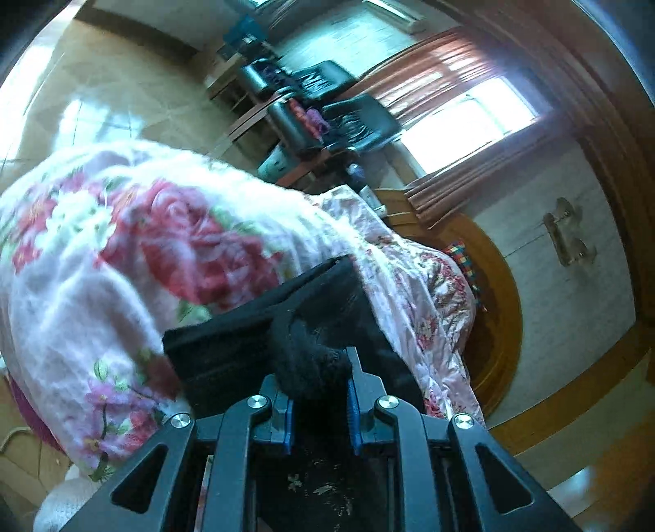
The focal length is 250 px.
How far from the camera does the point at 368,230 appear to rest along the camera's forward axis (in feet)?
2.19

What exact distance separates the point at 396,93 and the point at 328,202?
1.95 m

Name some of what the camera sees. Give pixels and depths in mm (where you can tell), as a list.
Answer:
- black pants [262,327]
- floral blanket [123,246]: 103 mm

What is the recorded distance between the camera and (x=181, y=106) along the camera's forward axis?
1.23 m

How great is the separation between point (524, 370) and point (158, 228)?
249.9cm

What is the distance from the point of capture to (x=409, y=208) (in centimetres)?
180.0

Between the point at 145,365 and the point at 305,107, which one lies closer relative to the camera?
the point at 145,365

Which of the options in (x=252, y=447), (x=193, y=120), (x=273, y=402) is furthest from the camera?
(x=193, y=120)

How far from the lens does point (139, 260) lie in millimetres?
110

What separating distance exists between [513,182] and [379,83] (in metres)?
1.43

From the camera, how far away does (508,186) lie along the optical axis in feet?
4.93

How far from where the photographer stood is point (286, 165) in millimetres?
1575

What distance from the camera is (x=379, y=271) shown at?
47.1cm

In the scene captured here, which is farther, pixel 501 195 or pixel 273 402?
pixel 501 195

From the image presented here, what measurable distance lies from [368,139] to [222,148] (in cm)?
111.1

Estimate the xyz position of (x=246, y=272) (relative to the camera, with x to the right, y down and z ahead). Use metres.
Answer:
(-0.053, -0.009, 0.169)

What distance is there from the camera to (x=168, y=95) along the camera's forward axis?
113.7 centimetres

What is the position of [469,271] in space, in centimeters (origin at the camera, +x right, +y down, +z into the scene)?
(103.9, -10.2, 156.7)
